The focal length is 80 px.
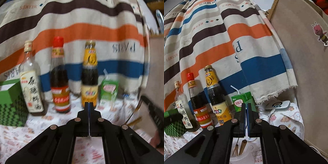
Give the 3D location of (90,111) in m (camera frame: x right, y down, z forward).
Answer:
(0.011, 0.038, 0.097)

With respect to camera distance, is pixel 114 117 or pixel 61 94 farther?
pixel 114 117

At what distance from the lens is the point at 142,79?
0.953 ft

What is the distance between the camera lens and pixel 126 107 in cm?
30.7

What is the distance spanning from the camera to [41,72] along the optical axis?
0.753 ft

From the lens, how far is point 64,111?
25.7 cm

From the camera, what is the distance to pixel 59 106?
9.71 inches

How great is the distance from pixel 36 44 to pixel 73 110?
0.917 ft

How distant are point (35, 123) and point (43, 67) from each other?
7.45 inches

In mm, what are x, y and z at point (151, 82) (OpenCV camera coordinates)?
(327, -2, 258)

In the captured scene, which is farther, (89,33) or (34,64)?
(89,33)

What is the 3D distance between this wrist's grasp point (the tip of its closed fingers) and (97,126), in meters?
0.060

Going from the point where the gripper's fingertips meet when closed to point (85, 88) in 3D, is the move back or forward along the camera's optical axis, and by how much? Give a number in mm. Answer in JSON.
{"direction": "forward", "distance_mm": 130}

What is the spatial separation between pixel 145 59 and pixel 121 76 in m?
0.163

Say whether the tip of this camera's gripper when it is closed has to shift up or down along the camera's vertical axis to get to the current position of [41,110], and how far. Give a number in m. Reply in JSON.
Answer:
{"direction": "down", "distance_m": 0.057}

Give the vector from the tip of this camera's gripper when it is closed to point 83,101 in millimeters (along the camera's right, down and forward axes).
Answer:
(-5, 31, 149)

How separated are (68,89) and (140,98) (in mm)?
228

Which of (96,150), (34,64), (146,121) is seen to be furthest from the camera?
(146,121)

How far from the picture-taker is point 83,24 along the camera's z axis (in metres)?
0.202

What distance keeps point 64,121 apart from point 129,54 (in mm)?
320

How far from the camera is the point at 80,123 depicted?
0.072m

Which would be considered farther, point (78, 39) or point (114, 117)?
point (114, 117)

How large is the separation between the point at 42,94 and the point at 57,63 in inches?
4.91

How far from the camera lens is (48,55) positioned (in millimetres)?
217

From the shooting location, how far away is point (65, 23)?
218 mm

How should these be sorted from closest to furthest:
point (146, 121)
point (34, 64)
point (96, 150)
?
point (34, 64)
point (96, 150)
point (146, 121)

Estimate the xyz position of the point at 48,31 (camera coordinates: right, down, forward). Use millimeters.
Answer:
(-110, -163, 192)
